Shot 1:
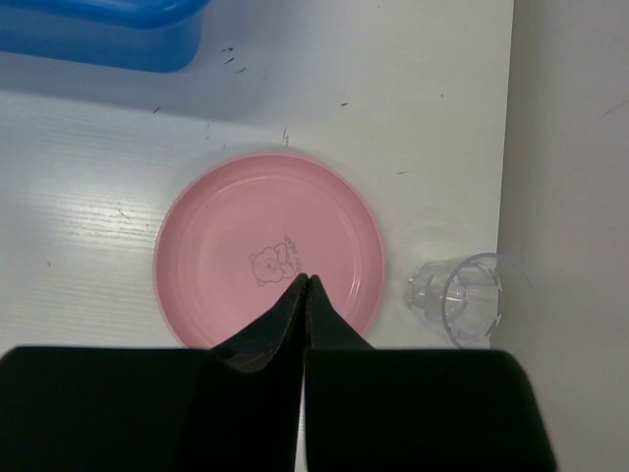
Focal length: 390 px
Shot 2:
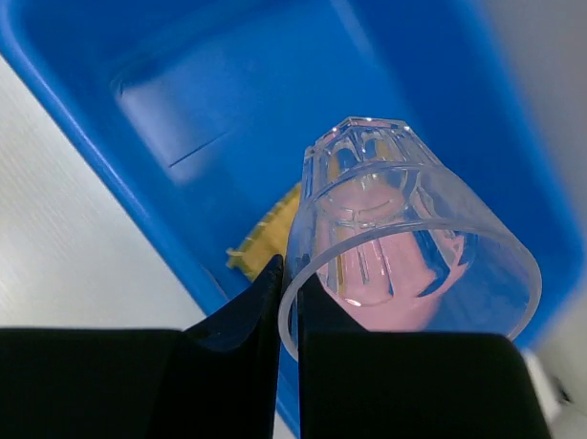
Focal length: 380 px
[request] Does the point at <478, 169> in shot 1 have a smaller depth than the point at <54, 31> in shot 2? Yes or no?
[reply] No
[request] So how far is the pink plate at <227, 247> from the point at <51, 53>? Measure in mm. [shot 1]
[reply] 214 mm
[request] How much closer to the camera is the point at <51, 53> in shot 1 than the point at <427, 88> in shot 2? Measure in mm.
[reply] 124 mm
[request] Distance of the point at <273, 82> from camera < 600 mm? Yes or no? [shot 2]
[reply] Yes
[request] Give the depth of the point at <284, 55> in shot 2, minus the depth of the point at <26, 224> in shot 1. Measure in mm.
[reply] 118 mm
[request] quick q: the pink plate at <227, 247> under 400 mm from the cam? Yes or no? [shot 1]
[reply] Yes
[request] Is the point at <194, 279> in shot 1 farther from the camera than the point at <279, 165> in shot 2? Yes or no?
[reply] No
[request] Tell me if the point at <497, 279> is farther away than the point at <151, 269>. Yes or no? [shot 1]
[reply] Yes
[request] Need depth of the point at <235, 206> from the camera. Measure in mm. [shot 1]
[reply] 348 mm
